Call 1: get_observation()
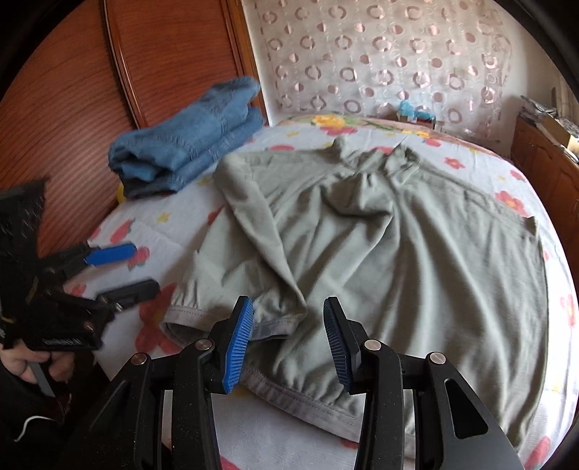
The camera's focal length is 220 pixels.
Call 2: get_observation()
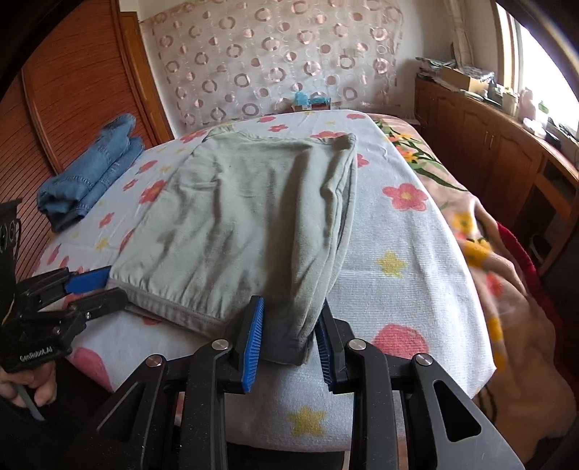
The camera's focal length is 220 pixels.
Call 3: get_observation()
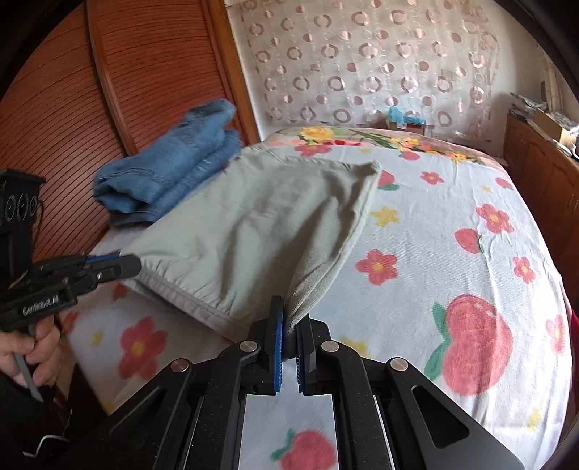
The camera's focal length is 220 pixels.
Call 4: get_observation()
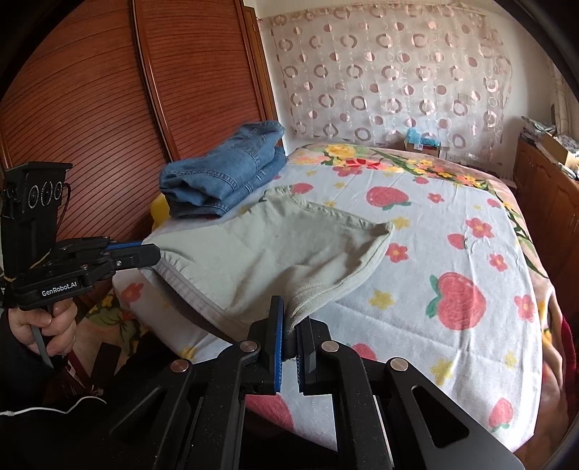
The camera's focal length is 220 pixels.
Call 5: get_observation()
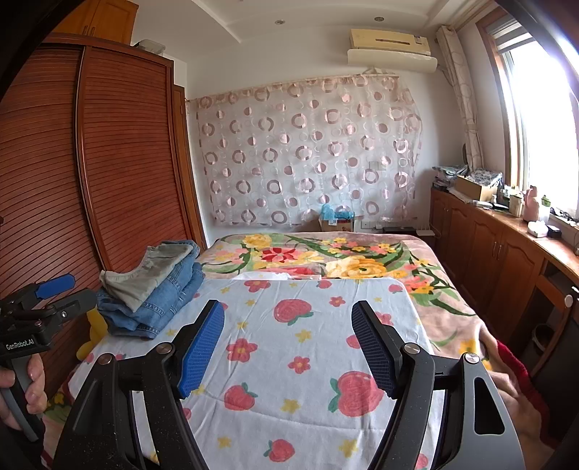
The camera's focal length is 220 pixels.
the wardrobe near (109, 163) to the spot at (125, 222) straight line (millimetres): 296
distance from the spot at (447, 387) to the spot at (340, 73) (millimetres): 2275
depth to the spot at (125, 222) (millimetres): 883
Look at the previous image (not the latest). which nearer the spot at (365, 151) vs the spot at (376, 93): spot at (365, 151)
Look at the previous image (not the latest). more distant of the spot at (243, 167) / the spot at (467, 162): spot at (467, 162)
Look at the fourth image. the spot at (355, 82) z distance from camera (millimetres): 1530
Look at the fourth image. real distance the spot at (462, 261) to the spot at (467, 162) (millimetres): 1874
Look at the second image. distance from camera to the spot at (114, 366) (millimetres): 121
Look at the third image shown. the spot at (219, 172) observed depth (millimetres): 370
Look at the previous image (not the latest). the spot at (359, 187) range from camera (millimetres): 413
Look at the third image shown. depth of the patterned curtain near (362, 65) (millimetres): 1303
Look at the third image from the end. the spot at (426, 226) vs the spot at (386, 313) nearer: spot at (386, 313)
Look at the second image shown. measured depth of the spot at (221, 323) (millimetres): 128
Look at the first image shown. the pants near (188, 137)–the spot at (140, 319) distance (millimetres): 308
